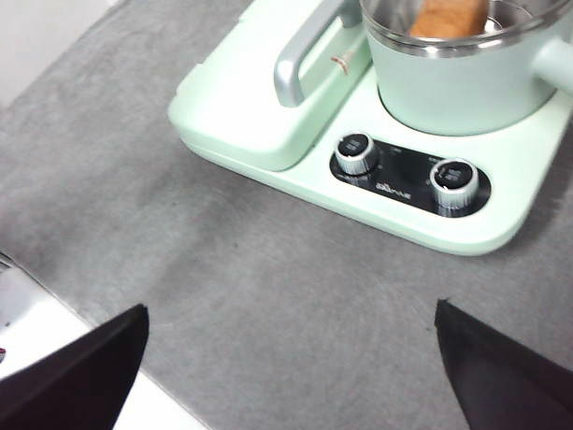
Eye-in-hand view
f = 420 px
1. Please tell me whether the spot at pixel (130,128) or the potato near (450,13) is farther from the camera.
The spot at pixel (130,128) is the more distant one.
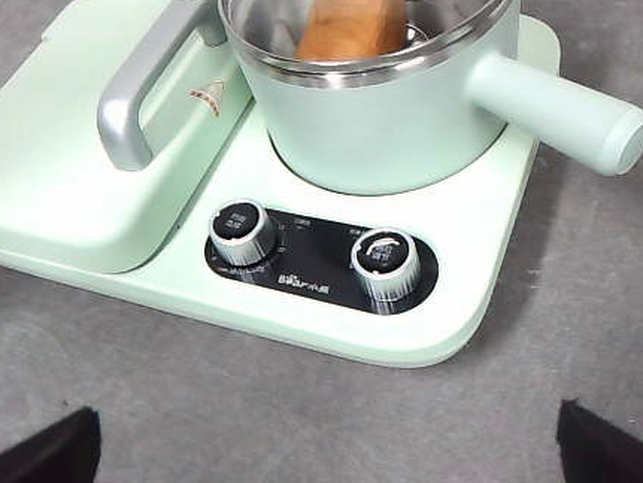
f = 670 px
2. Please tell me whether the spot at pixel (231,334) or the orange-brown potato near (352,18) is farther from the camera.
The spot at pixel (231,334) is the more distant one.
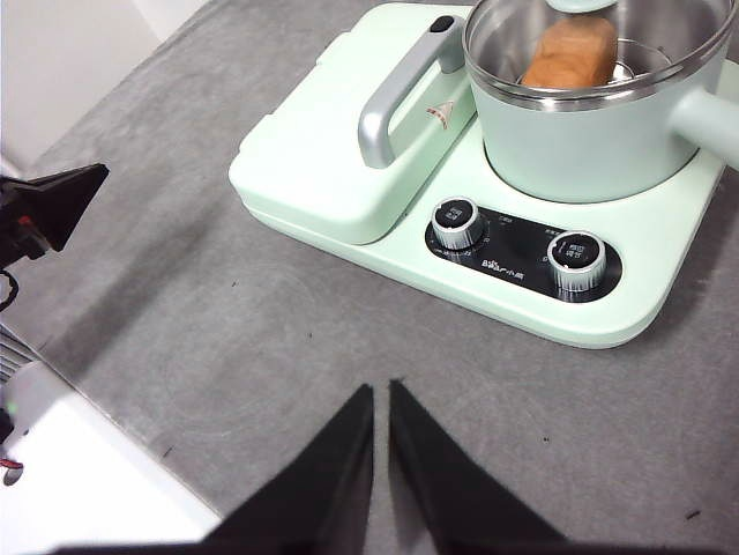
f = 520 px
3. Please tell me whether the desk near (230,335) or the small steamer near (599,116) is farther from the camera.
The desk is the more distant one.
